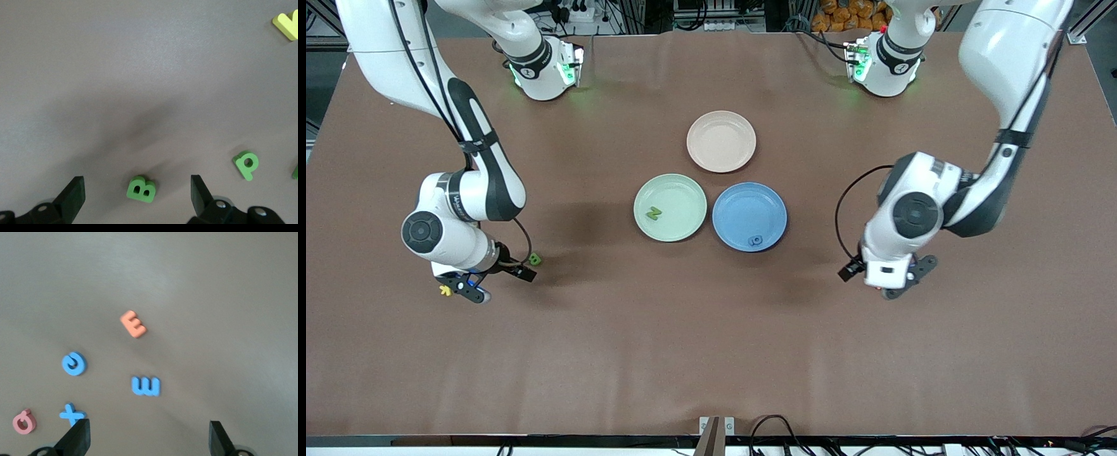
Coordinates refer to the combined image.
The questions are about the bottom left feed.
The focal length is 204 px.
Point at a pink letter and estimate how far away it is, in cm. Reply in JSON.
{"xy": [23, 421], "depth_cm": 31.1}
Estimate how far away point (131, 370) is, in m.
0.280
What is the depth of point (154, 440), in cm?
29.0
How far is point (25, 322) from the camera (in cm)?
29.0
